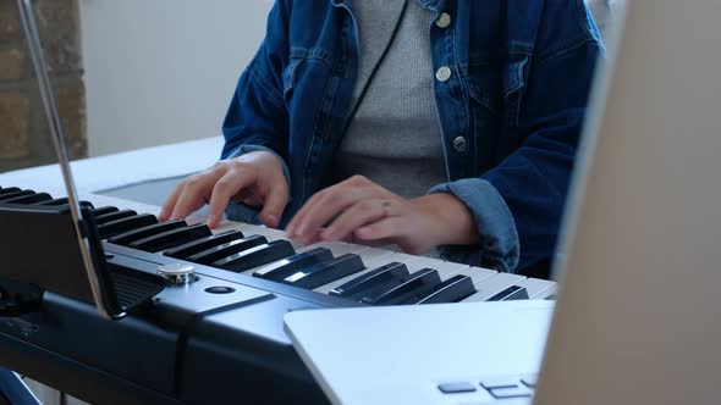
The z-distance from the camera to the jacket cuff at (486, 225) is 1.364 m.
In the depth comparison of the spot at pixel (563, 78) and the keyboard white key at (380, 262), the closer one is the keyboard white key at (380, 262).
Of the spot at pixel (567, 140) and the spot at pixel (671, 142), the one in front from the camera's view is the spot at pixel (671, 142).
The camera depth at the keyboard black key at (326, 272) is 1.128 m.
Measured from the camera, the spot at pixel (109, 336) is 1.038 m away.
As the crow flies, the keyboard black key at (326, 272) to the jacket cuff at (486, 225) is 0.280 m.
